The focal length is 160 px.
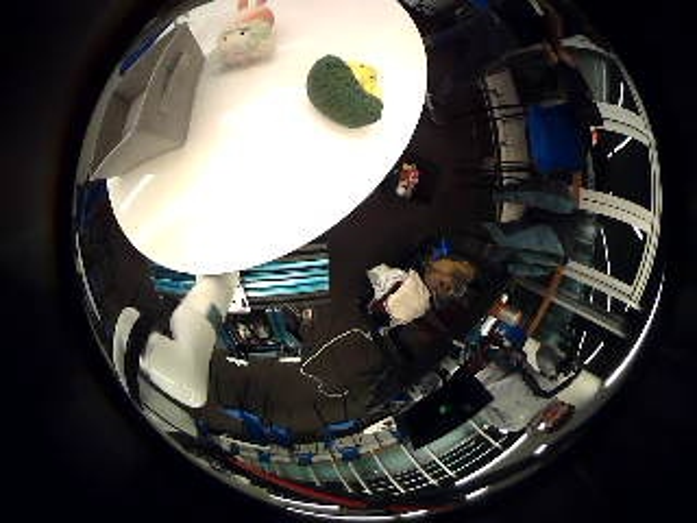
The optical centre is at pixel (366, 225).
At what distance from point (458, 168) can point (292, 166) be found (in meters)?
1.588

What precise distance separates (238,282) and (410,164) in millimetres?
1212

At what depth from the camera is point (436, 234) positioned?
4.811 feet

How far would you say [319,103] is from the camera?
0.226 m

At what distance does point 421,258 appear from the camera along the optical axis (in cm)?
118.3

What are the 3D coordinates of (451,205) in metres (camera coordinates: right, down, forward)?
(0.804, -0.152, 1.480)

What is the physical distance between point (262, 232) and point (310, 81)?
0.915 ft

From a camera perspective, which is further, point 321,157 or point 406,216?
point 406,216

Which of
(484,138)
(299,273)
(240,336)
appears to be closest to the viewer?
(299,273)

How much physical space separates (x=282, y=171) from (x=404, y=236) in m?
1.151

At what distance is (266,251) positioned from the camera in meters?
0.285

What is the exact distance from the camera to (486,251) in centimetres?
190.7

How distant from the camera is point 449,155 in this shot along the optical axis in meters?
1.358

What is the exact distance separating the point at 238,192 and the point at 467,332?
991 mm

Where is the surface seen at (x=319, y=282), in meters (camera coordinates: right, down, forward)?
(-0.135, 0.163, 0.413)

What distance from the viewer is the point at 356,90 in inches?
7.96

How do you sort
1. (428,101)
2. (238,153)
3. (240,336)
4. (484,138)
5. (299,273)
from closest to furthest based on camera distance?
(238,153) < (299,273) < (240,336) < (428,101) < (484,138)

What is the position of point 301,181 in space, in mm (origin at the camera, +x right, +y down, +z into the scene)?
(-126, -74, 285)

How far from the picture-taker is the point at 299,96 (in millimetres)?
245

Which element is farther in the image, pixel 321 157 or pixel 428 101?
pixel 428 101

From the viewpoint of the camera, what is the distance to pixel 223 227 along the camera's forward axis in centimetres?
24.4

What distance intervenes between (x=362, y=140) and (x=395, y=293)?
940 millimetres

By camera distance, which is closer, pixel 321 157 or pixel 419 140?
pixel 321 157
